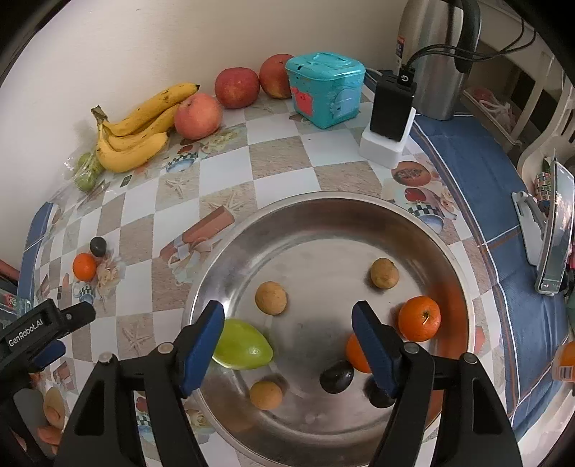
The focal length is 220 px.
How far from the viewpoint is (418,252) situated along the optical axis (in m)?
0.166

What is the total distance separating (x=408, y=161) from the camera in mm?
225

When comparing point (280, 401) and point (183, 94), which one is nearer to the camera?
point (280, 401)

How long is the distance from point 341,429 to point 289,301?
12.6cm

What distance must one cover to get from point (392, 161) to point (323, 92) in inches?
4.33

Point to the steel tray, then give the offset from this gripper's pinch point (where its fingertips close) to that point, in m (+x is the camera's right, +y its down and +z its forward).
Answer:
(359, 212), offset (0.062, -0.066, 0.052)

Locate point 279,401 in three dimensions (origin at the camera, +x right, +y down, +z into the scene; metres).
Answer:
(-0.005, 0.119, 0.140)

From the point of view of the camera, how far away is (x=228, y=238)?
6.96 inches

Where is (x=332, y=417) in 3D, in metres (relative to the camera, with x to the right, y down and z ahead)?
(0.038, 0.143, 0.141)

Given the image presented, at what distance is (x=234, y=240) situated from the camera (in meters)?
0.177

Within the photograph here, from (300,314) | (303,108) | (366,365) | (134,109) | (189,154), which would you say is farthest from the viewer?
(134,109)

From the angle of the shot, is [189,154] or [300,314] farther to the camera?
[189,154]

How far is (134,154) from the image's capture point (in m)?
0.264

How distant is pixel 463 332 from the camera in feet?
0.412

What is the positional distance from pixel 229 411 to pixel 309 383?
0.232ft

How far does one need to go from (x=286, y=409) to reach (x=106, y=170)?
0.498 m

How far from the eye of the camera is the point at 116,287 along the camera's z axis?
0.213 m

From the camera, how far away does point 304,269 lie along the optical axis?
0.192 metres
